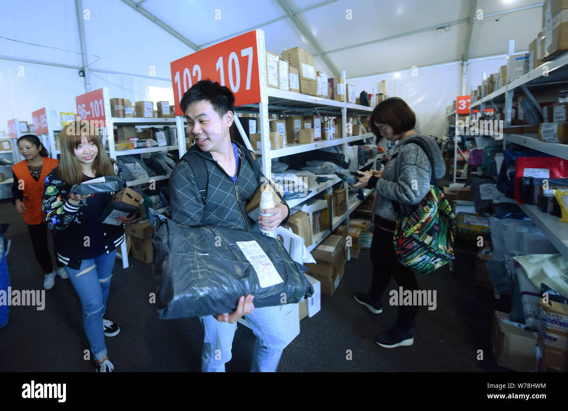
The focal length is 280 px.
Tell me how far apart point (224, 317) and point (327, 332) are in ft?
4.55

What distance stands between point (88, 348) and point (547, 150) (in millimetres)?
3171

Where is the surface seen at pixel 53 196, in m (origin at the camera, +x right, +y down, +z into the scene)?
(-1.23, -0.05, 1.50)

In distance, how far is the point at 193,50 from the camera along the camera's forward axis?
9.52m

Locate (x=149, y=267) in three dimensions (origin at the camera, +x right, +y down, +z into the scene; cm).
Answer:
(-155, 72, 324)

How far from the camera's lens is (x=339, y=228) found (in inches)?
121

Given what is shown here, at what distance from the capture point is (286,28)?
7703 mm

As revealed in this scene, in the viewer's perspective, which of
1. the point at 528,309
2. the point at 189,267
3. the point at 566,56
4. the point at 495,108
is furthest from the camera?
the point at 495,108

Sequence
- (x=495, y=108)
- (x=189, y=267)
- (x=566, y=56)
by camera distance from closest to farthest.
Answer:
(x=189, y=267) < (x=566, y=56) < (x=495, y=108)

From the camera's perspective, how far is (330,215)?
8.97 feet

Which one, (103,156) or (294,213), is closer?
(103,156)

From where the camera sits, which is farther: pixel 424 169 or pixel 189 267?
pixel 424 169

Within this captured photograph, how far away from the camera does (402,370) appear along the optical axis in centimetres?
173

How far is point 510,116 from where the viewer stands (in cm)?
264

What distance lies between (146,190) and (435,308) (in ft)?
11.3

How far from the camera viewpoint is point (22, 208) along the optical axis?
273cm

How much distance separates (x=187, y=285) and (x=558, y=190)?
6.61 feet

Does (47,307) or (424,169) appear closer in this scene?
(424,169)

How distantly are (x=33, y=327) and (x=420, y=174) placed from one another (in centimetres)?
312

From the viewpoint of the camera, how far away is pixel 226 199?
1.17 metres

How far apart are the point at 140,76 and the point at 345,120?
7821 mm

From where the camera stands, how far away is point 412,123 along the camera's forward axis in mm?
1744

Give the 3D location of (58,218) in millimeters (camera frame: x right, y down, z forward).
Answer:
(-1154, 66, 1438)
